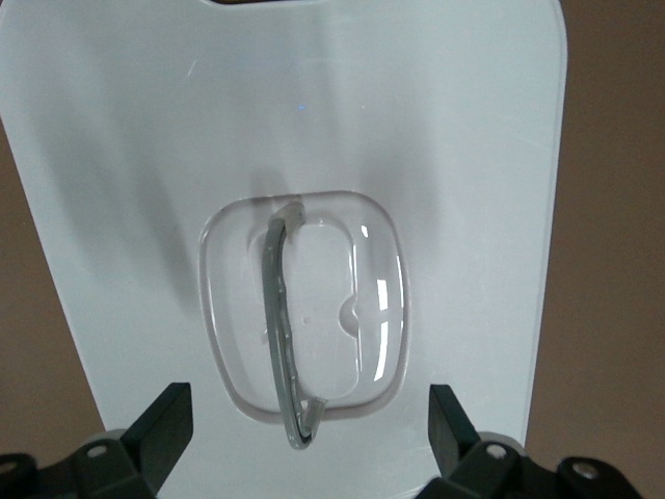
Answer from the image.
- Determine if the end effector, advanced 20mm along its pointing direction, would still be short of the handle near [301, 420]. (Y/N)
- Y
